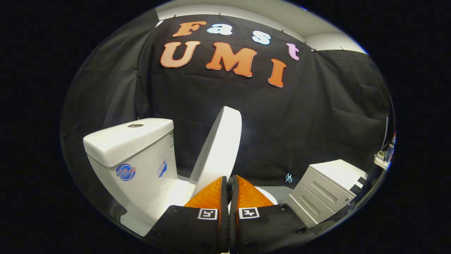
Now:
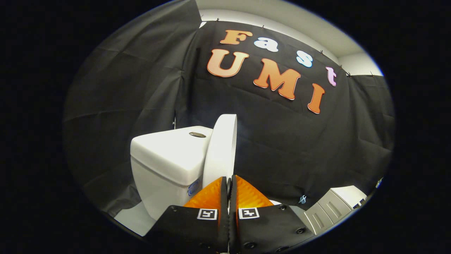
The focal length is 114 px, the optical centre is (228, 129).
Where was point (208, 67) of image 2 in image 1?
[161, 61]
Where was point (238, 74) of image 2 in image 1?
[190, 61]
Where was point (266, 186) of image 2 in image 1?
[246, 169]
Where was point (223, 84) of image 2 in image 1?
[177, 74]
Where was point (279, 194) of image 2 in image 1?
[262, 176]
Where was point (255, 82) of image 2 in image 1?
[208, 65]
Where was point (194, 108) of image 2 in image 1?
[155, 103]
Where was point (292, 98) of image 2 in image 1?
[249, 75]
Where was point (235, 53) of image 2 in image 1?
[187, 43]
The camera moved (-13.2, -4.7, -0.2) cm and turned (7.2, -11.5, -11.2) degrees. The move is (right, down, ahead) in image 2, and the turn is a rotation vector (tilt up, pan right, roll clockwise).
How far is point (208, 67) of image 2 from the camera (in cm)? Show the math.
In image 1: (161, 61)
Lens distortion: too large to triangulate
Depth: about 98.7 cm
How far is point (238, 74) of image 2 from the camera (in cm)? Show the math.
In image 1: (190, 61)
Lens distortion: too large to triangulate
Depth: about 95.4 cm
